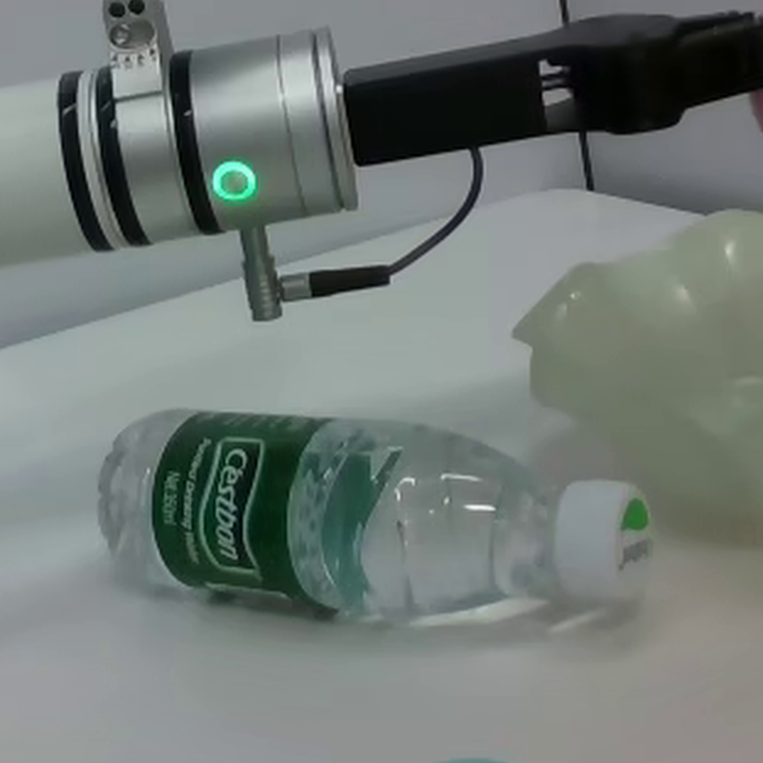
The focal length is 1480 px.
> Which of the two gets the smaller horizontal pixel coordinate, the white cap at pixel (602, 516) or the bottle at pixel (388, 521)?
the bottle
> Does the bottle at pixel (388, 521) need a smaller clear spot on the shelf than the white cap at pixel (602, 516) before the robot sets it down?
no
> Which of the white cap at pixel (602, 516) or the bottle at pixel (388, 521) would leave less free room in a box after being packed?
the bottle
